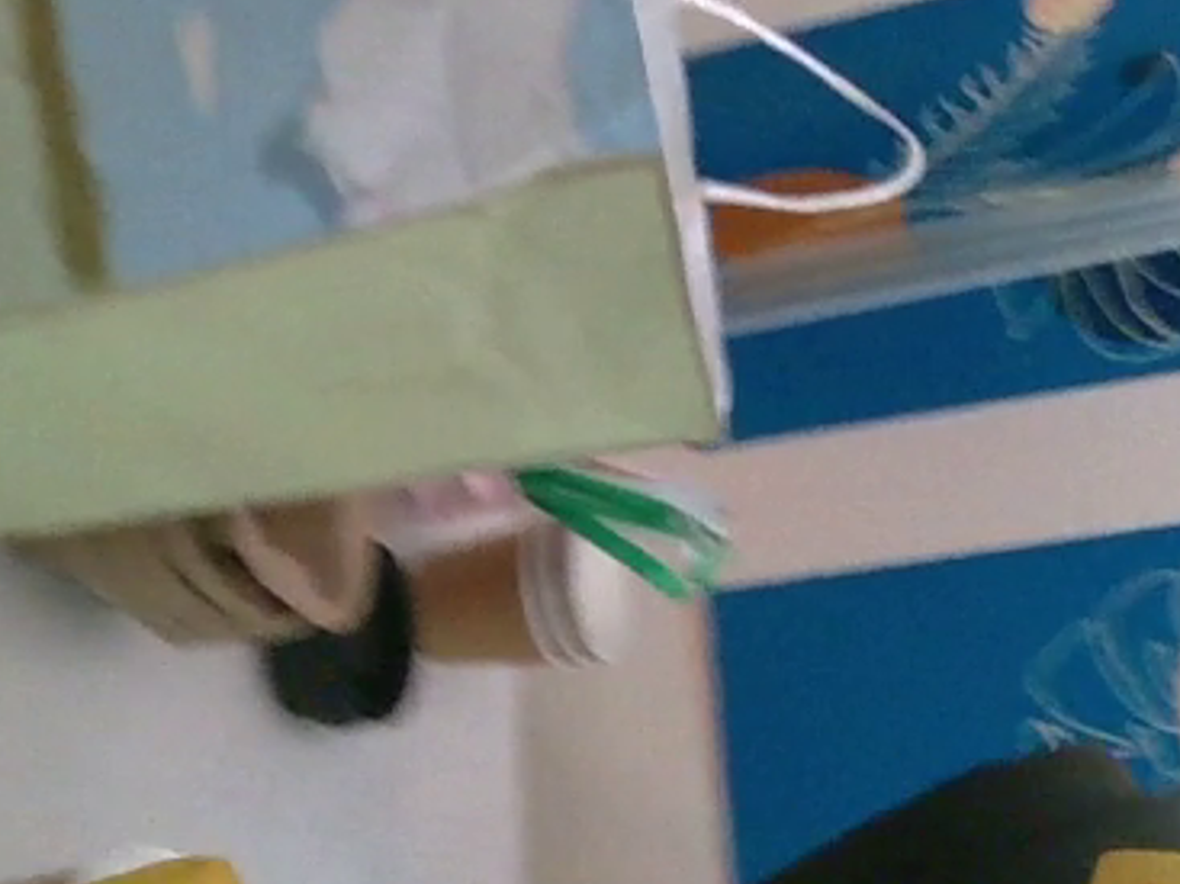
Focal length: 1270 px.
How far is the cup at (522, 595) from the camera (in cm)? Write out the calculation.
Physical size ≈ 7.6 cm
Opposite edges: (519, 664), (525, 529)
Size in the image = √((525 - 519)² + (664 - 529)²) = 135 px
Depth = focal length · physical size / size in the image = 1270 · 7.6 / 135 = 71.5 cm
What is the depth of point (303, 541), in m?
0.480
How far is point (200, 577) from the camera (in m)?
0.422
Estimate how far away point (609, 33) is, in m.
0.253
